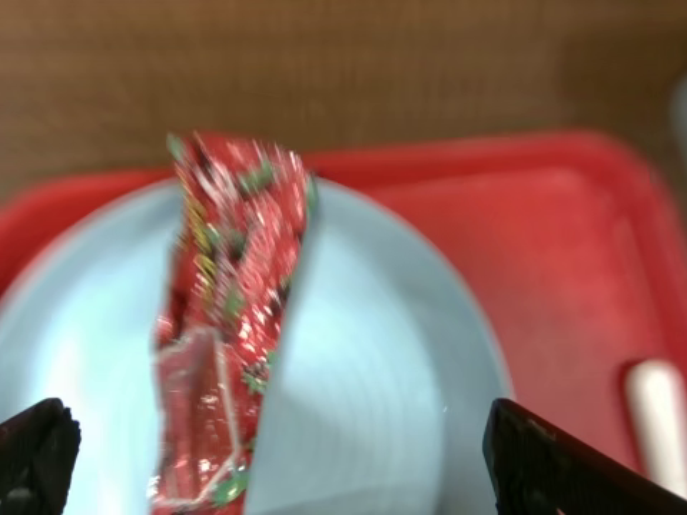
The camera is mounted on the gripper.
left or right of the gripper, the red wrapper?
A) left
B) right
Answer:
A
What is the lateral distance, with direction, from the gripper tips to the plate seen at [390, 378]?
A) right 4.2cm
B) left 4.2cm
Answer:
A
With 5cm more along my pointing direction, would I still be short of the plate?
A) No
B) Yes
Answer:
B
What's the tool-frame vertical offset between the gripper's line and the red wrapper?
A) down 2.7cm
B) up 2.7cm
Answer:
B
